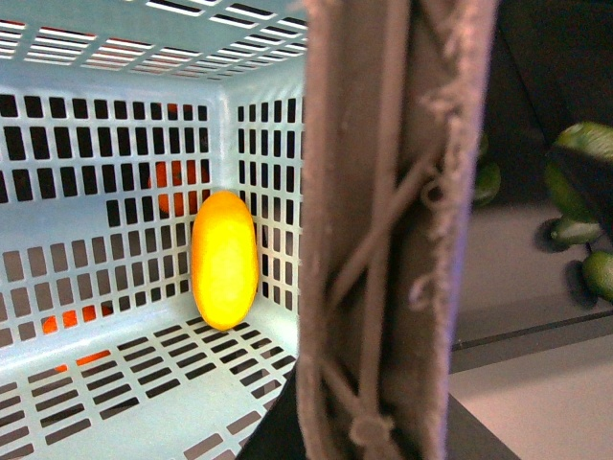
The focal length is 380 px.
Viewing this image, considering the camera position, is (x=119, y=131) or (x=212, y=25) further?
(x=119, y=131)

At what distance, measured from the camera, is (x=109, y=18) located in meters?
0.16

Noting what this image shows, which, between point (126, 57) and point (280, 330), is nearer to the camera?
point (126, 57)

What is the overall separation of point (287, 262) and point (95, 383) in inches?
6.33

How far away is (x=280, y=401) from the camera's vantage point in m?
0.08

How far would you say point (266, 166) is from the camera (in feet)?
0.98

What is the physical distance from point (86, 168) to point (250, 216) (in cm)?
12.5

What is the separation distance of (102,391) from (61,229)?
0.12 metres

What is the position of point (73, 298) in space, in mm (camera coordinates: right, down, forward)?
(-176, 48, 287)

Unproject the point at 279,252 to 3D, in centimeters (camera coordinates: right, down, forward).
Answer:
(-2.2, 1.4, 31.1)

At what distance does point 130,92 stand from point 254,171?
106 mm

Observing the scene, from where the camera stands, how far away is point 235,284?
30.6 centimetres

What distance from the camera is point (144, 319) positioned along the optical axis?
12.24 inches

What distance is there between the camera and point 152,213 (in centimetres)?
30.7

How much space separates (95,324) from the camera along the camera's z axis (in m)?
0.29

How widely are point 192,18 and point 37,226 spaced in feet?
0.61

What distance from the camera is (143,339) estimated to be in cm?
30.8

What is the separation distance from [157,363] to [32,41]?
215 millimetres

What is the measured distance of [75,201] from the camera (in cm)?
26.9

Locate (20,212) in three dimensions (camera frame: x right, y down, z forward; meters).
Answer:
(-0.188, -0.015, 0.249)
